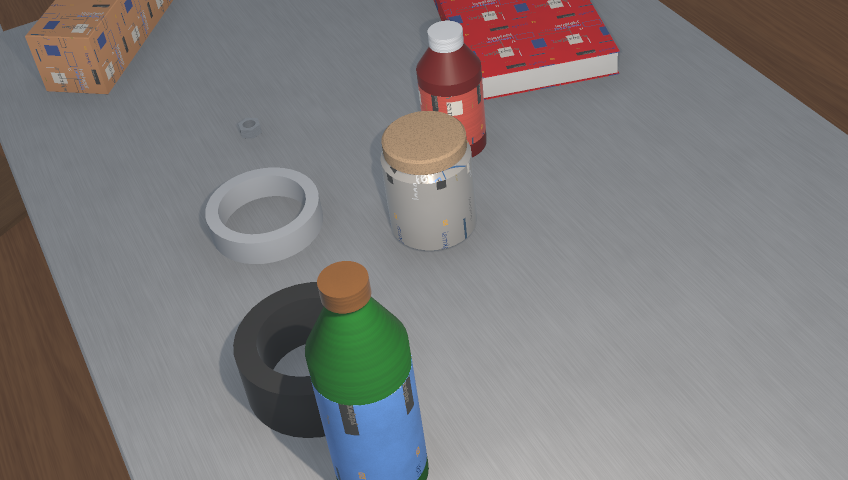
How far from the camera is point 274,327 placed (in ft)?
2.728

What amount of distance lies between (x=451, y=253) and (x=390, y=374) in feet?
0.890

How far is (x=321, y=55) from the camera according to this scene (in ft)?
3.795

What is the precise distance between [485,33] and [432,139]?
0.889ft

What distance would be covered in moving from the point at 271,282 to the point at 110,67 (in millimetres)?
366

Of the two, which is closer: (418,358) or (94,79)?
(418,358)

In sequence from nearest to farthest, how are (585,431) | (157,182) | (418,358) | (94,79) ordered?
1. (585,431)
2. (418,358)
3. (157,182)
4. (94,79)

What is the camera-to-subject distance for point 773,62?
2.328 meters

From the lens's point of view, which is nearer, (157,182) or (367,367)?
(367,367)

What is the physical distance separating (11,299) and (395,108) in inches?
47.93

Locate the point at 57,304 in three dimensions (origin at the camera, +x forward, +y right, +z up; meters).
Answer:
(2.005, -0.661, -0.116)

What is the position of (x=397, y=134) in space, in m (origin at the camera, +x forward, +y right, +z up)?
(0.885, -0.021, 0.084)

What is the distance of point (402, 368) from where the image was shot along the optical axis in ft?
2.200

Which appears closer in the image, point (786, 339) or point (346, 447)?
point (346, 447)

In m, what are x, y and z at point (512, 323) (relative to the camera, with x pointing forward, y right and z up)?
(0.857, 0.068, -0.064)

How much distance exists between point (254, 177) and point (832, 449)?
52.2 cm

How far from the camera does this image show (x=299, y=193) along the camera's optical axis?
979 mm

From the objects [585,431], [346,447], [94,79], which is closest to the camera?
[346,447]

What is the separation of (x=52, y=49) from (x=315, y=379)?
0.606 meters

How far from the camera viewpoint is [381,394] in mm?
668

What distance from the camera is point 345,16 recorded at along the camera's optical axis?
120.8 centimetres

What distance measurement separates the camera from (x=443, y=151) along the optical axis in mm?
864

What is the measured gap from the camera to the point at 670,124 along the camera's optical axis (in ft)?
3.336
